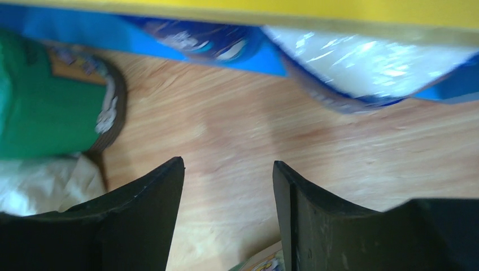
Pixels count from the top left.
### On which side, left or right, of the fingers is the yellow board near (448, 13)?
right

